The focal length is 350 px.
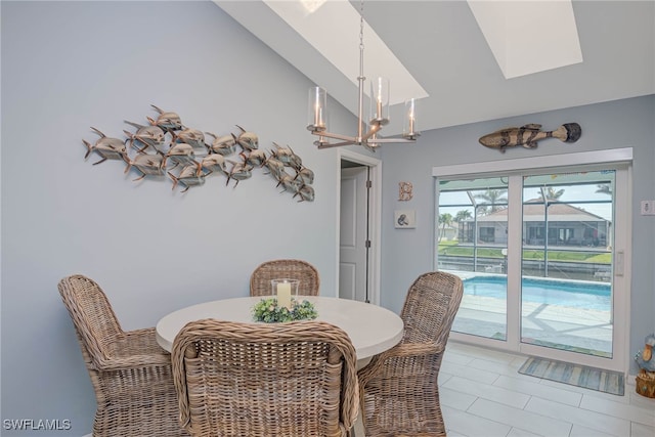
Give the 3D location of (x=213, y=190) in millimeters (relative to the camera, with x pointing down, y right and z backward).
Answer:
(-204, -843, -2584)

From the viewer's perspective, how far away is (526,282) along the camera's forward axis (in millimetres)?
3551

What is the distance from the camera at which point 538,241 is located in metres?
3.47

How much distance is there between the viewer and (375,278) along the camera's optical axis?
4258 millimetres

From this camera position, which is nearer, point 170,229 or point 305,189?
point 170,229

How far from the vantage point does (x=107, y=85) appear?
203cm

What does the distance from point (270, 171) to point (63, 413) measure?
6.73ft

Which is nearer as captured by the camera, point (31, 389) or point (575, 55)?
point (31, 389)

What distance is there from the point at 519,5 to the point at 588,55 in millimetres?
625

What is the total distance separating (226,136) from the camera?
8.59 feet

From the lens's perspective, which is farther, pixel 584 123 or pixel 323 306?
pixel 584 123

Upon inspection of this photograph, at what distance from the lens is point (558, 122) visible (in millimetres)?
3156

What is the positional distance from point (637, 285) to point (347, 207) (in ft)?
9.51

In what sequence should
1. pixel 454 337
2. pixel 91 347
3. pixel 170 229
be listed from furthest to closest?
pixel 454 337 → pixel 170 229 → pixel 91 347

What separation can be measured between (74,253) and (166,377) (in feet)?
3.02

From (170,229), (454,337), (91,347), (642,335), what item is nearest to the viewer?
(91,347)

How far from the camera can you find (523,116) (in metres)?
3.35

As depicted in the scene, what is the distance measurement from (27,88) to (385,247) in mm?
3510

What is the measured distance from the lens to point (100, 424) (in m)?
1.49

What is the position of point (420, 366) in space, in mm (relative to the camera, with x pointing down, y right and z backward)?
(719, 449, -1694)

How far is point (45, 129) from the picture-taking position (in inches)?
71.5

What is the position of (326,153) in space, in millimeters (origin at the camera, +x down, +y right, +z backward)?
(-669, -5, -3572)

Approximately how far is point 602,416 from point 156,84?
369cm
